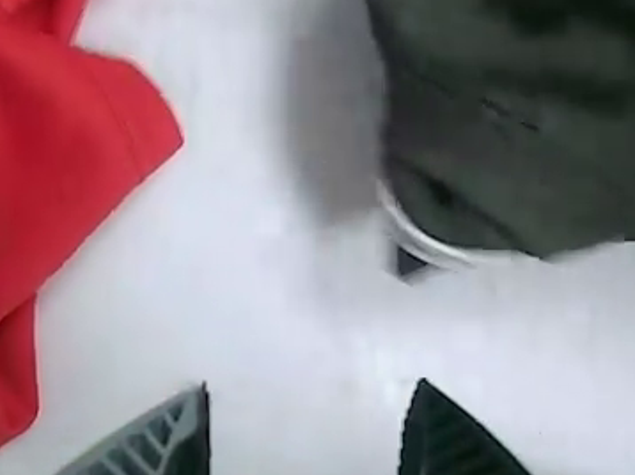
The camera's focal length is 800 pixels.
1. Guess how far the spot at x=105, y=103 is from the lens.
~21.9 centimeters.
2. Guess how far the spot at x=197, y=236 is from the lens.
~24.6 centimeters.
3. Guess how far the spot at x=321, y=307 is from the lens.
~24.6 centimeters.
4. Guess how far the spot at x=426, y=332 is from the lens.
~24.4 centimeters.
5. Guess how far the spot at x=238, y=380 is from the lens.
~25.4 centimeters.
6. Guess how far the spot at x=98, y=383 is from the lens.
~25.9 centimeters.
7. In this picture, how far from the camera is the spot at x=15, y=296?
~22.6 centimeters.
